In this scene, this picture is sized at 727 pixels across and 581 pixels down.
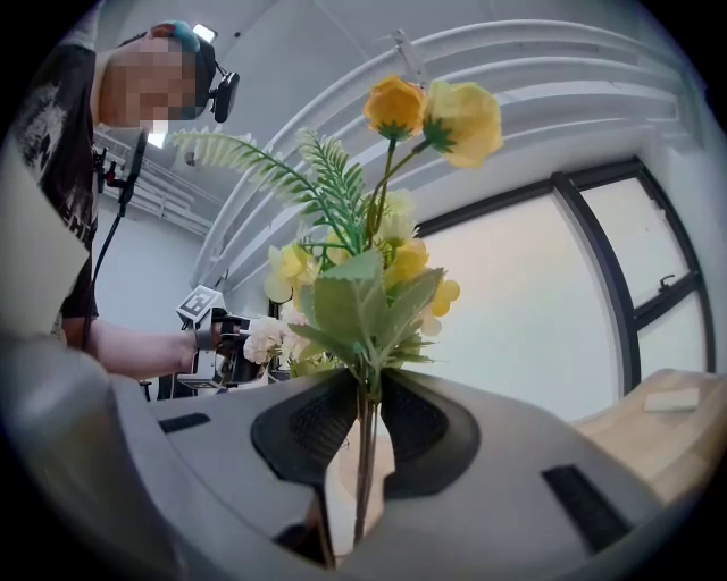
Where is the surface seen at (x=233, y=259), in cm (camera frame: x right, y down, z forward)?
(-128.0, -27.4, 139.5)

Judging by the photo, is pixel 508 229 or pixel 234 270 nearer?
pixel 508 229

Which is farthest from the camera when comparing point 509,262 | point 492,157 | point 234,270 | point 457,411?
point 234,270

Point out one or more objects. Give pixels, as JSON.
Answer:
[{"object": "thin stems", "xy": [364, 454]}, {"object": "yellow blooms", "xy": [392, 107]}]

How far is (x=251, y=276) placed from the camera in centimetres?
167.4

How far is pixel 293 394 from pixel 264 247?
164.1 cm

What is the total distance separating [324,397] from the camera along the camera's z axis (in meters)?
0.070

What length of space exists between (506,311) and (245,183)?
153.6 cm

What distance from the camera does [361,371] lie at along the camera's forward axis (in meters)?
0.093

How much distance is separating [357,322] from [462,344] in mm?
891

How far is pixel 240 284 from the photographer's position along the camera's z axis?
1.843m

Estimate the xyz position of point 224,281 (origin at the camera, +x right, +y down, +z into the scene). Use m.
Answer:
(-1.789, -0.072, 1.792)

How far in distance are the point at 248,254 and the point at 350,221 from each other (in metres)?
1.792

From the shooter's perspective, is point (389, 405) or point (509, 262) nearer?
point (389, 405)

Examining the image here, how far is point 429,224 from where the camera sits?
0.976m

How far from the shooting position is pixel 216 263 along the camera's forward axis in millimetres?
1438

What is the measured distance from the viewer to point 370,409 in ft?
0.309

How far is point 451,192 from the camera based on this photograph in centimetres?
76.8
